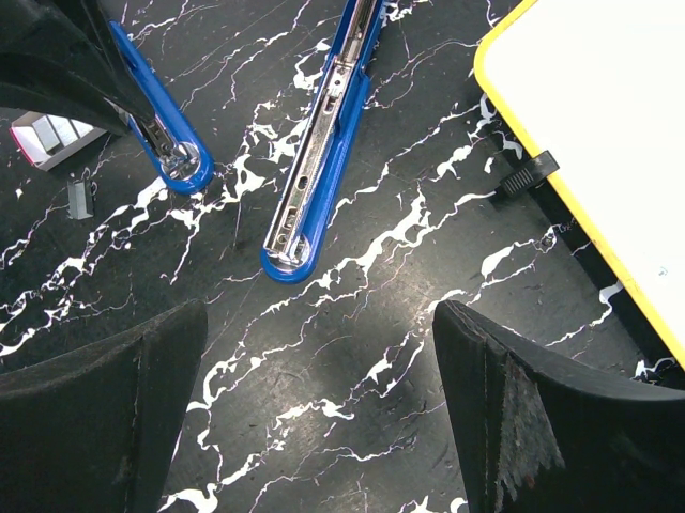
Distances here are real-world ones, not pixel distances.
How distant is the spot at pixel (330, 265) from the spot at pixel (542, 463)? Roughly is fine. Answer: 21 centimeters
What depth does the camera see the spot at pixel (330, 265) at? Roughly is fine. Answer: 28 centimeters
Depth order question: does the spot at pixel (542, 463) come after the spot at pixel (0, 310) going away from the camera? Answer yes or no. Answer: no
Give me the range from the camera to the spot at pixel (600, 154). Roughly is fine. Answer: 23 centimeters
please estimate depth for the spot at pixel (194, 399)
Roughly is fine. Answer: 27 centimeters
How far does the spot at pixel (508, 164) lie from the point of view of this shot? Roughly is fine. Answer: 28 centimeters
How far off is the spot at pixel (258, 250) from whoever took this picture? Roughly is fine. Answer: 28 centimeters
